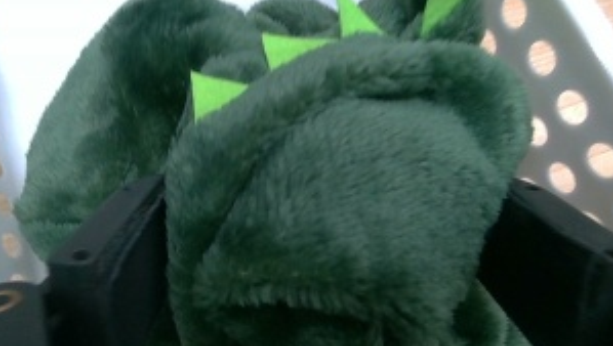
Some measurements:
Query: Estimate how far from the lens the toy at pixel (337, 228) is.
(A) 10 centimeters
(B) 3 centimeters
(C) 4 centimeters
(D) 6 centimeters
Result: D
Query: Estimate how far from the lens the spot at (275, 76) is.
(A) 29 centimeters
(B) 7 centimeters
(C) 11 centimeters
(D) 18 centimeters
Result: B
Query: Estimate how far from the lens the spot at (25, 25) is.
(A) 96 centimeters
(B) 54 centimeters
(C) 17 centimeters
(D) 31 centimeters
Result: C
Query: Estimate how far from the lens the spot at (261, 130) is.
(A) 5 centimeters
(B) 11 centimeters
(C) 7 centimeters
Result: C
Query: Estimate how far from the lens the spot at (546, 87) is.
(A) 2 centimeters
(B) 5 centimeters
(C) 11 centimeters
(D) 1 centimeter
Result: C
